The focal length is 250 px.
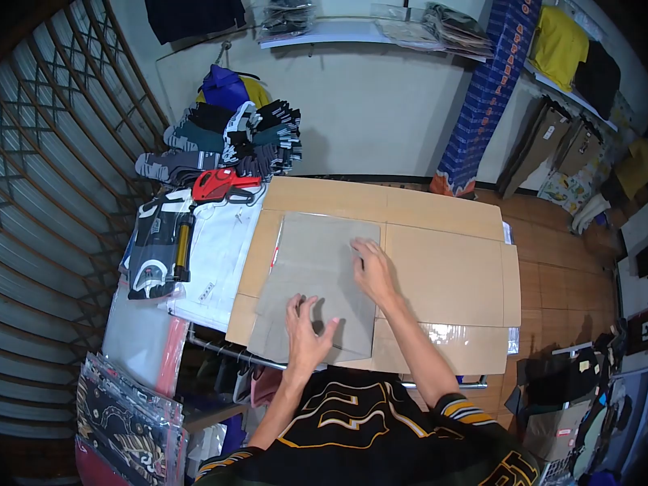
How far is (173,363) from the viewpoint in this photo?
1.963ft

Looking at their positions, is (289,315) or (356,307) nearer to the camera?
(289,315)

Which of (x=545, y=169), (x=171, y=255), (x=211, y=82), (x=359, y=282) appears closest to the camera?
(x=359, y=282)

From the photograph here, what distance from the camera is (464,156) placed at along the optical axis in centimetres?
132.2

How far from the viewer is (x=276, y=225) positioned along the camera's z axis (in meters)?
0.669

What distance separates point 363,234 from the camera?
61.8 cm

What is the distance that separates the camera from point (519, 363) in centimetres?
117.9

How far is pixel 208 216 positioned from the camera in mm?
721

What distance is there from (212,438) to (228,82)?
153.8 cm

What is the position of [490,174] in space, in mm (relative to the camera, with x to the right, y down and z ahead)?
(1299, -541, 1575)

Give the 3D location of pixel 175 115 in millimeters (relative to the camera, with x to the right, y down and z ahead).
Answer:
(-1123, -985, 1465)

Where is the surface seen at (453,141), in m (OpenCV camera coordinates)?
(0.803, -0.632, 1.295)

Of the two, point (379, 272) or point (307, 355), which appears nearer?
point (307, 355)

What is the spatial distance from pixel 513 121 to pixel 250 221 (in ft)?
5.926

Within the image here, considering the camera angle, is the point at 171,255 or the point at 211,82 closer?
the point at 171,255

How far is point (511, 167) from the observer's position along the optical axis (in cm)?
145.6

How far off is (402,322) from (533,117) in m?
1.716

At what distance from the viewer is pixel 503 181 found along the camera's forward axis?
1.623 metres

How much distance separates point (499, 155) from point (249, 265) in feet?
6.125

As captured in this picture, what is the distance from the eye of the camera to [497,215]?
0.635 meters

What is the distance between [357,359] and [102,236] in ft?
5.881

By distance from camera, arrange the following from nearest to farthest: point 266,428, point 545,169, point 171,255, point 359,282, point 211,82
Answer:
point 266,428, point 359,282, point 171,255, point 211,82, point 545,169

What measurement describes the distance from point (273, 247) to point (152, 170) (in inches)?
22.30
